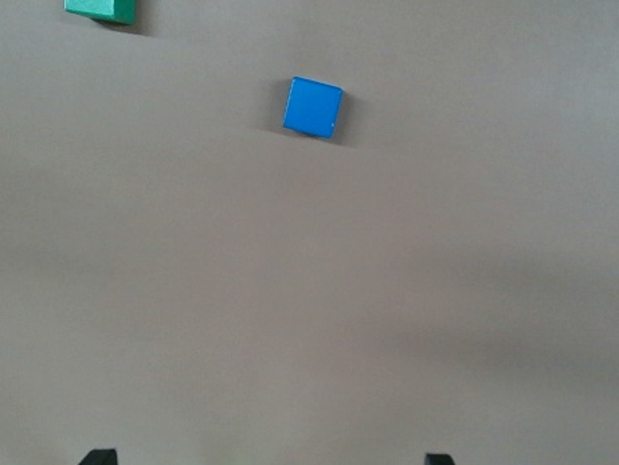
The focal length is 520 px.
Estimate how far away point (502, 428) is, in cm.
67.8
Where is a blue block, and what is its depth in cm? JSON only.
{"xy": [313, 106], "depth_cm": 51.0}
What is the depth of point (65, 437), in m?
0.72
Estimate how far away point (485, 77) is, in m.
0.54
